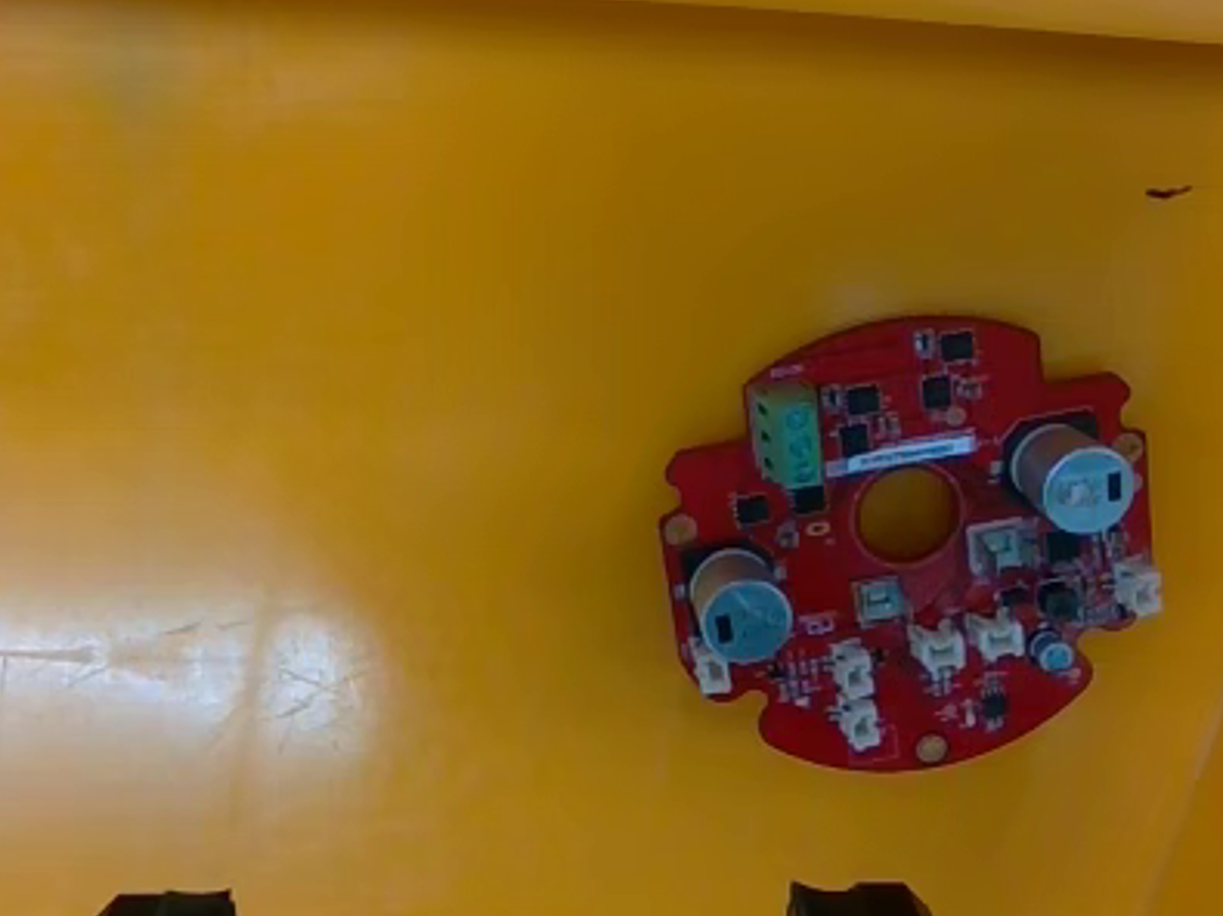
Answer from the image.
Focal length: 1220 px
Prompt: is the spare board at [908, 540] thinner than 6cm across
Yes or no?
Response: No.

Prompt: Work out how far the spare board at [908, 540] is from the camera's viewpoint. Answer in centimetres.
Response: 23.2cm.

